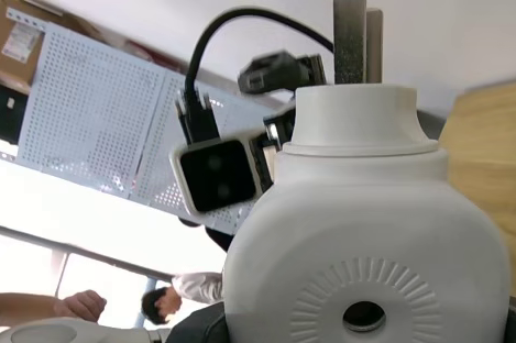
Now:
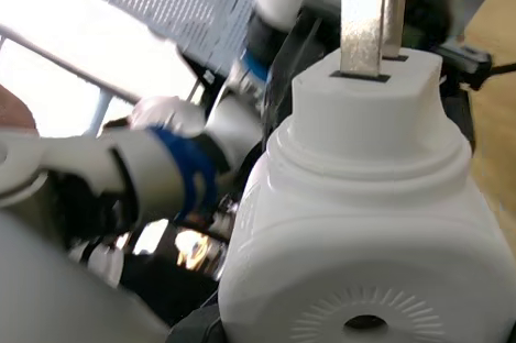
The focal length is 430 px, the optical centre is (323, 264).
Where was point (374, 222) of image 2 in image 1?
moved
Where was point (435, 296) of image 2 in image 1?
moved
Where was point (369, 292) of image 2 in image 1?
moved
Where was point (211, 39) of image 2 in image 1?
[232, 214]
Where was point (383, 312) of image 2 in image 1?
moved
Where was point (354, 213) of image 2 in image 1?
moved
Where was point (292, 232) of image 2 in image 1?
moved
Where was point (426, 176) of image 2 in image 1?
moved
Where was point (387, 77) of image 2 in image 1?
on the gripper
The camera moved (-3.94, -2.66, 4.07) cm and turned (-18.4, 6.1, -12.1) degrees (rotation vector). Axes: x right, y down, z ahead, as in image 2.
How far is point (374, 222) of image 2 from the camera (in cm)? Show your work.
In image 1: it moved, so can't triangulate
Depth: about 7.1 cm
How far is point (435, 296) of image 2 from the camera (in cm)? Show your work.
In image 1: it moved, so can't triangulate
Depth: about 7.7 cm
